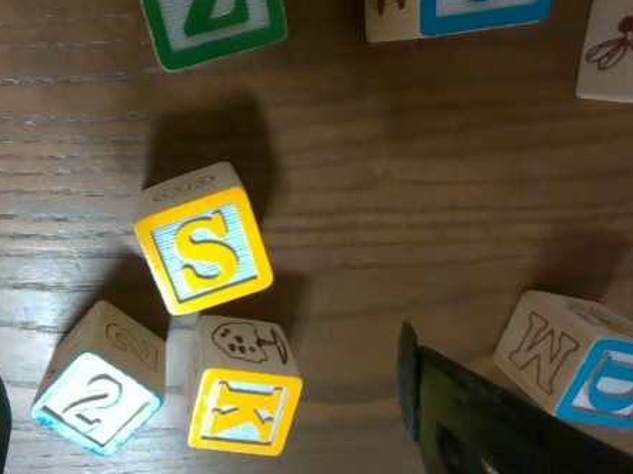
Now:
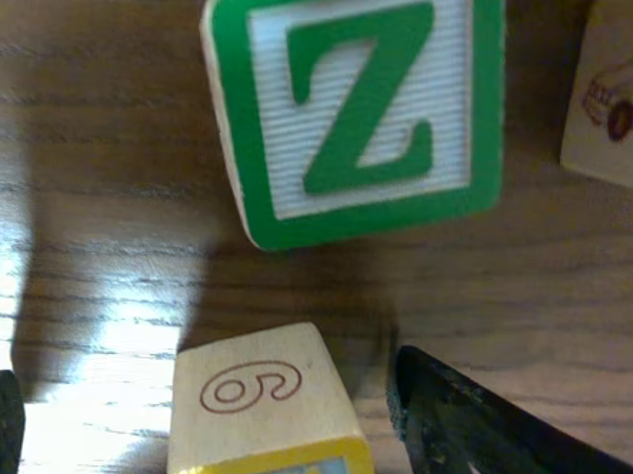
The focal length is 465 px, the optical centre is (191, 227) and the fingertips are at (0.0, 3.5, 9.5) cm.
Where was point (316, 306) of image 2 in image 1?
[232, 150]
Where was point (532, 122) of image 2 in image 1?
[346, 15]
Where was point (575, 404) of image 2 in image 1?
[412, 211]
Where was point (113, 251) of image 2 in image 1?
[95, 121]
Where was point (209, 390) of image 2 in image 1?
[159, 195]
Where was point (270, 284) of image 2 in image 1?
[199, 137]
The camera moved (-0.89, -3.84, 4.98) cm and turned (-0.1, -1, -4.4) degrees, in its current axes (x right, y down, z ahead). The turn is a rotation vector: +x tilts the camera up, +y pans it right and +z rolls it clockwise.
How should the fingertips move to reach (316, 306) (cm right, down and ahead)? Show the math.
Match in image 1: (232, 150)
Lens distortion: small
Without the rotation = (232, 150) rotated by (0.1, 1, 4.4) degrees = (246, 153)
Disparity in y = 153 - 306 = -153 px
Pixels from centre = 153 - 227 = -74 px
Depth = (focal length * move down - pixels from centre * move ahead) / disparity = (465 * (-3.84) - (-74) * 4.98) / (-153) = (-1785.6 - (-368.52)) / (-153) = -1417.08 / (-153) = 9.3 cm
Right of the camera = (x - centre x) * depth / focal length = (316 - 191) * 9.3 / 465 = 2.5 cm
Down from the camera = (y - centre y) * depth / focal length = (306 - 227) * 9.3 / 465 = 1.6 cm
Offset = (right, down, depth) - fingertips = (2.5, 1.6, 9.3) - (0.0, 3.5, 9.5) = (2.5, -1.9, -0.2) cm
If I closed now, would that point be between the fingertips? no
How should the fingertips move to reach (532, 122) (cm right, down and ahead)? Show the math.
Match in image 1: (346, 15)
Lens distortion: small
Without the rotation = (346, 15) rotated by (0.1, 1, 4.4) degrees = (371, 26)
Disparity in x = 371 - 532 = -161 px
Pixels from centre = 371 - 191 = 180 px
Depth = (focal length * move right - pixels from centre * move ahead) / disparity = (465 * (-0.89) - 180 * 4.98) / (-161) = (-413.85 - 896.4) / (-161) = -1310.25 / (-161) = 8.1 cm
Right of the camera = (x - centre x) * depth / focal length = (532 - 191) * 8.1 / 465 = 5.9 cm
Down from the camera = (y - centre y) * depth / focal length = (122 - 227) * 8.1 / 465 = -1.8 cm
Offset = (right, down, depth) - fingertips = (5.9, -1.8, 8.1) - (0.0, 3.5, 9.5) = (5.9, -5.3, -1.4) cm
If I closed now, would that point be between the fingertips? no
